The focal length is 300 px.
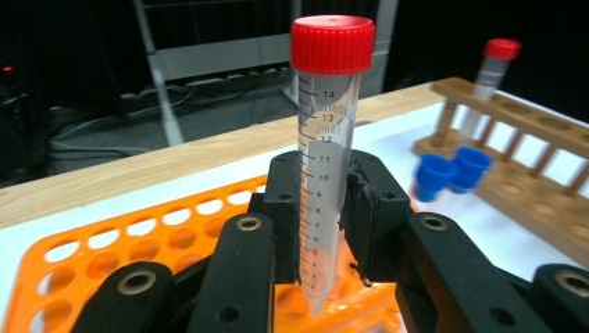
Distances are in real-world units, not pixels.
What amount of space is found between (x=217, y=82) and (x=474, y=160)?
214.9 centimetres

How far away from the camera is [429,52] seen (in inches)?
47.05

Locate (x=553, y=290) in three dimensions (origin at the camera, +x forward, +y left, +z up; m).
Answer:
(0.053, -0.046, -0.022)

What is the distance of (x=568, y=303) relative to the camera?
5.1cm

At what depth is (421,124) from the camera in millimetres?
406

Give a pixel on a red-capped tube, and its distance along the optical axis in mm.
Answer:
[327,139], 73 mm

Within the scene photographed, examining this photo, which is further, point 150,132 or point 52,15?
point 150,132

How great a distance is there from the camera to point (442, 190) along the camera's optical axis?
14.3cm

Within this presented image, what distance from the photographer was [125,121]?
1.676m

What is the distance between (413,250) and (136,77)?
6.992ft

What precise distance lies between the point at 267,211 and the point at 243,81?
7.132 ft

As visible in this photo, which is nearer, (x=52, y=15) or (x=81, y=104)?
(x=52, y=15)

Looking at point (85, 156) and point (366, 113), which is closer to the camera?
point (366, 113)

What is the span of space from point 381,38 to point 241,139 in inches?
99.69

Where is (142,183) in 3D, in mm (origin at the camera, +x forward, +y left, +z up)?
(331, 168, -18)

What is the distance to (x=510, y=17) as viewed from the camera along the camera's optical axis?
0.884 m

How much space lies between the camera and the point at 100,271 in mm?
177

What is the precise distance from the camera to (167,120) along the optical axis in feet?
5.152
